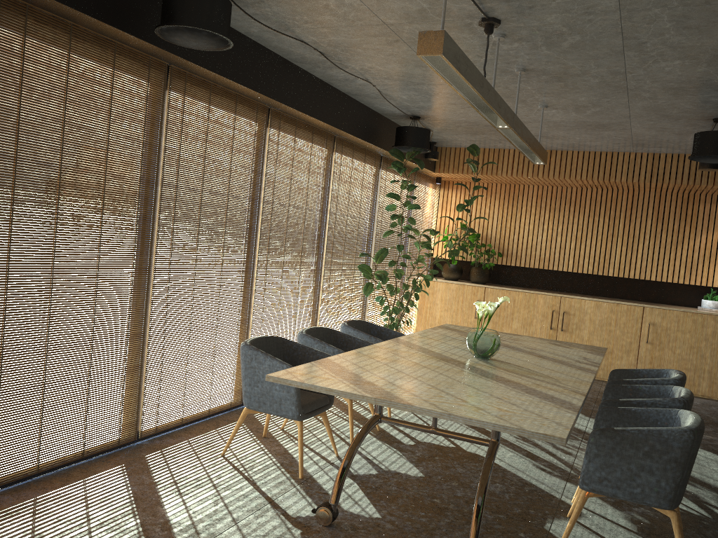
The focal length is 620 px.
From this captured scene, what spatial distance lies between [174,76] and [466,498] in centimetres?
399

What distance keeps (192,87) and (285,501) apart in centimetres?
337

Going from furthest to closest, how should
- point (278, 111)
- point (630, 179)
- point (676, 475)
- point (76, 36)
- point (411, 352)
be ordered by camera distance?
point (630, 179) → point (278, 111) → point (411, 352) → point (76, 36) → point (676, 475)

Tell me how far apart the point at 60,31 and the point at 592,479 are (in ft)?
14.4

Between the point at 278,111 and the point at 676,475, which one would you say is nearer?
the point at 676,475

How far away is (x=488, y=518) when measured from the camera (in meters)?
4.30

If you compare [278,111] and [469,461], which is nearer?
[469,461]

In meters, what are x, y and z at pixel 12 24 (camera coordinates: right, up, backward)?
(-2.12, 1.50, -3.81)

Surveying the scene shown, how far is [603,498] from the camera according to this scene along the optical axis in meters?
4.88

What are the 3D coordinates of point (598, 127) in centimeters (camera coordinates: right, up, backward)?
(296, 174, -767)

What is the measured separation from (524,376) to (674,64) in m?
2.82

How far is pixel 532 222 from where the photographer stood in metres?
10.8

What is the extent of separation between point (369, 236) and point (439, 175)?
235 centimetres

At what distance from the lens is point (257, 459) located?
196 inches

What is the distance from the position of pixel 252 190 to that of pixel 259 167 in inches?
10.2

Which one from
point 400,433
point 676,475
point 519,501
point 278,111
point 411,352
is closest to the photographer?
point 676,475

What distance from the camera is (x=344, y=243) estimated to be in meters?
8.12

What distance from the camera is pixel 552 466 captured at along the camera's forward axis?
18.0 ft

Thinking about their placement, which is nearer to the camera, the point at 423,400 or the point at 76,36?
the point at 423,400

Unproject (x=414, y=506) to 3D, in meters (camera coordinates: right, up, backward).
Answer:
(0.39, -1.67, -4.37)

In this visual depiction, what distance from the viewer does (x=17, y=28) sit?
375cm

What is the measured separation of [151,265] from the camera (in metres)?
4.99

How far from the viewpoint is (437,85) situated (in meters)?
6.43
